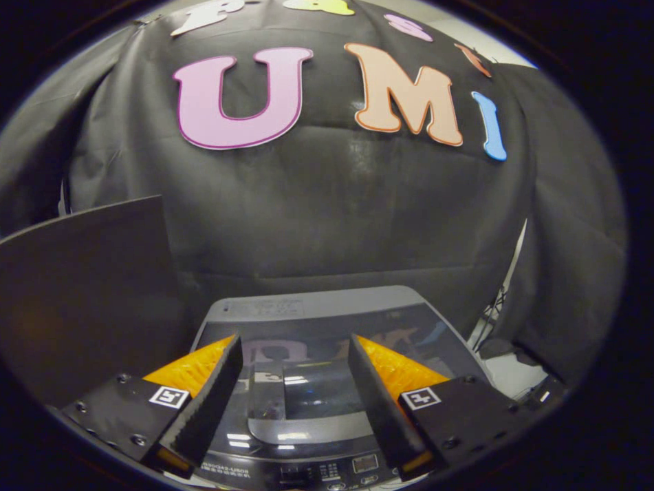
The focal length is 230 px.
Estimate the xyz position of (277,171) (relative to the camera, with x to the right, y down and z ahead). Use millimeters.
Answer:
(-88, -157, 387)

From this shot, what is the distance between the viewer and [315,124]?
0.368 m

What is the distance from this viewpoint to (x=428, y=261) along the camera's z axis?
510 mm

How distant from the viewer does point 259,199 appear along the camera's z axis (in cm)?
39.8

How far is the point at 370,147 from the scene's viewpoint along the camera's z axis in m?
0.400

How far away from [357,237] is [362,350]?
347 mm

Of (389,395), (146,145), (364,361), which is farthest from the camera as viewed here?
(146,145)

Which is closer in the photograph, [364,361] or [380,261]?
[364,361]

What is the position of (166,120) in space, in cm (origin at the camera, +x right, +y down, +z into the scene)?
(-31.0, -29.8, 29.8)

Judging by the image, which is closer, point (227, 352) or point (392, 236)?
point (227, 352)

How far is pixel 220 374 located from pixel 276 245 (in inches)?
14.00

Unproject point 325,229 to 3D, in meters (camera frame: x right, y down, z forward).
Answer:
(-0.002, -0.036, 0.442)

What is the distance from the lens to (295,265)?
1.498 feet

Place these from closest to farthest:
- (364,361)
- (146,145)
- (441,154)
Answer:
1. (364,361)
2. (146,145)
3. (441,154)

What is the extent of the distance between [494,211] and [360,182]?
1.378 ft

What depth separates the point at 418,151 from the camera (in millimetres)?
418

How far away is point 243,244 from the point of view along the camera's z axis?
423 mm

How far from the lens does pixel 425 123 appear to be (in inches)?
15.74

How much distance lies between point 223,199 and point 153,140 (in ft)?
0.744

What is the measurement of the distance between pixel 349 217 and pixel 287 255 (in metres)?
0.150

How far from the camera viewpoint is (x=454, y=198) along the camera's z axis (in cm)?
46.8

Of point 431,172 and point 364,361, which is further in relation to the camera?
point 431,172

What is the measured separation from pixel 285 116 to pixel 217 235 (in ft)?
0.970
